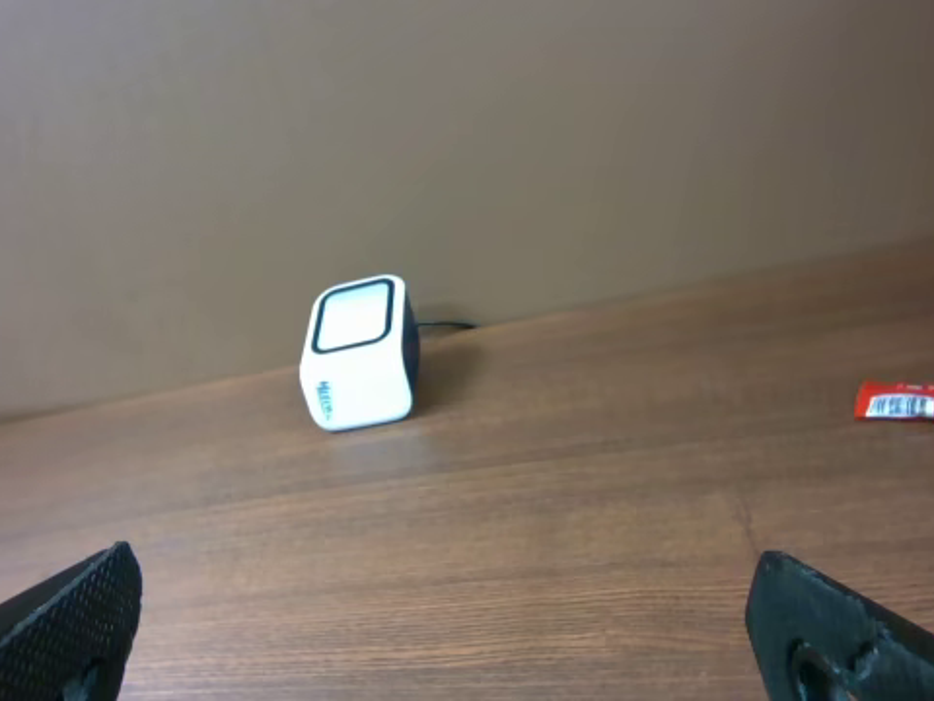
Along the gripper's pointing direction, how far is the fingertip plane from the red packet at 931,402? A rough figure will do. Approximately 24 cm.
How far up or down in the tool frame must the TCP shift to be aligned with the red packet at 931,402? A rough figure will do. Down by 11 cm.
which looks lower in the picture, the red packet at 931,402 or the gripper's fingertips The gripper's fingertips.
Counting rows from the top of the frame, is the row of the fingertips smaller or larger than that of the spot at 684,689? Smaller.
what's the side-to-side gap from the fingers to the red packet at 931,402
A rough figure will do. Right by 28 cm.
